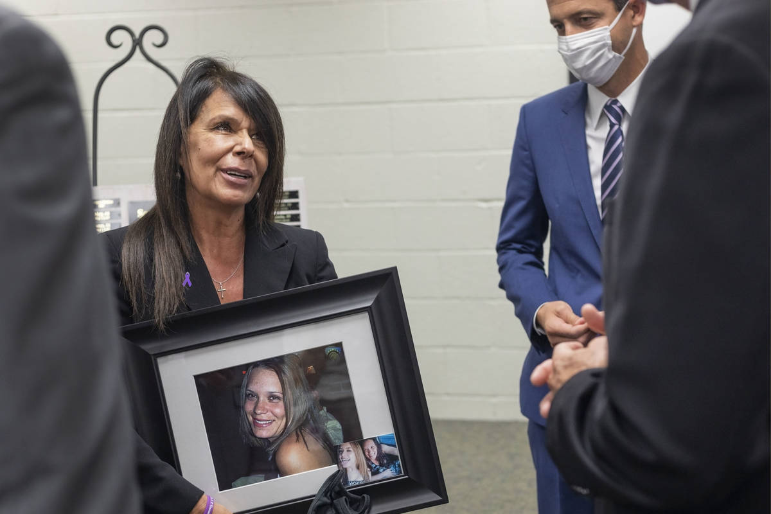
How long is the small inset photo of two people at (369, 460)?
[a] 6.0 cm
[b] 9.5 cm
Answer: [b]
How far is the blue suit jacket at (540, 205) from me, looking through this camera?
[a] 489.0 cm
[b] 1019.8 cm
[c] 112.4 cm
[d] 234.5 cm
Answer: [d]
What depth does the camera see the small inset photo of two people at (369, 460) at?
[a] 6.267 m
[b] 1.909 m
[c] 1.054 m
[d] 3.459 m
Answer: [b]
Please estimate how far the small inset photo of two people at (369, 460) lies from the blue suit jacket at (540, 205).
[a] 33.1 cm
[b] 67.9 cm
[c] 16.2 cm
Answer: [b]
